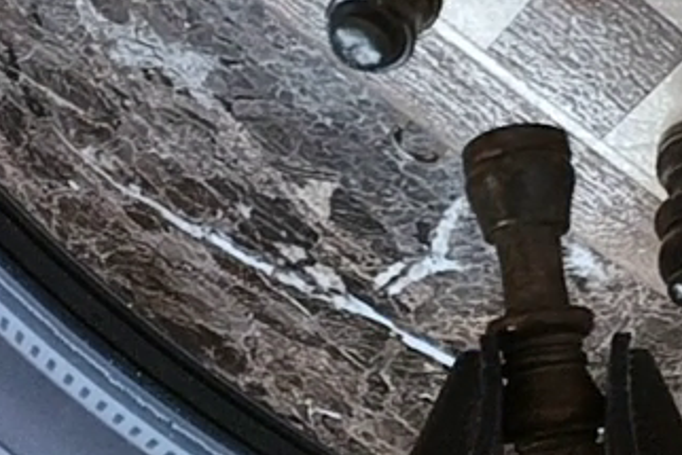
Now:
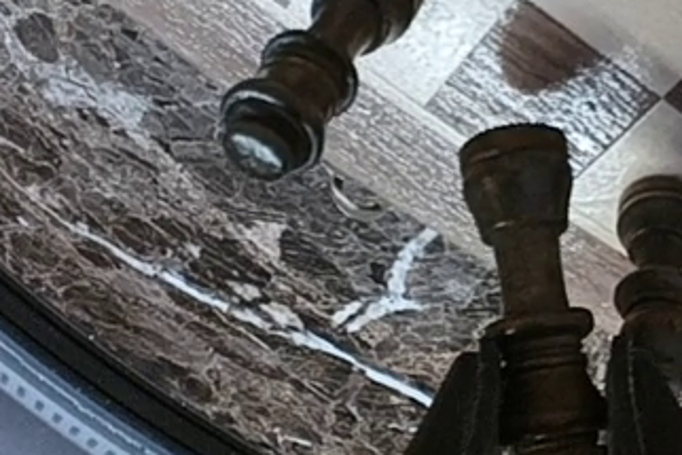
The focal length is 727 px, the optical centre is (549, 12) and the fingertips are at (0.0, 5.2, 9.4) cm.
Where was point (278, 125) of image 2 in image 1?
[380, 21]
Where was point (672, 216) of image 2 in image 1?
out of view
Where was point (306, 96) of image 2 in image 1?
[403, 1]
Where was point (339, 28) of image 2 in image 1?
out of view
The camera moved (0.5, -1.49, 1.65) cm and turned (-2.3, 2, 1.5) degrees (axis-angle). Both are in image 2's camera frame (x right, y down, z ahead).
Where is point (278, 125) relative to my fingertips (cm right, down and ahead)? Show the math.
Same point in image 1: (380, 21)
Lens distortion: noticeable, but triangulation still works here
Corrected for the turn = (380, 21) rotated by (2.3, -2, -1.5) degrees = (353, -3)
Parallax in y = -3 - 125 = -128 px
Pixels from centre = -3 - 12 = -15 px
Depth = (focal length × move down - pixels from centre × move ahead) / parallax = (727 × (-1.49) - (-15) × 1.65) / (-128) = (-1083.23 - (-24.75)) / (-128) = -1058.48 / (-128) = 8.3 cm
Right of the camera ≈ -3.3 cm
Down from the camera ≈ 1.4 cm
Offset = (right, down, depth) - fingertips = (-3.3, 1.4, 8.3) - (0.0, 5.2, 9.4) = (-3.3, -3.8, -1.1) cm
Would the fingertips close on that exact spot? no
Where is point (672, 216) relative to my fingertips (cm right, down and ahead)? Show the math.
Same point in image 1: out of view, so can't triangulate
Estimated depth ≈ 12.4 cm
Right of the camera ≈ 2.2 cm
Down from the camera ≈ 3.6 cm
Offset = (right, down, depth) - fingertips = (2.2, 3.6, 12.4) - (0.0, 5.2, 9.4) = (2.2, -1.6, 3.0) cm
Would the fingertips close on that exact spot? no
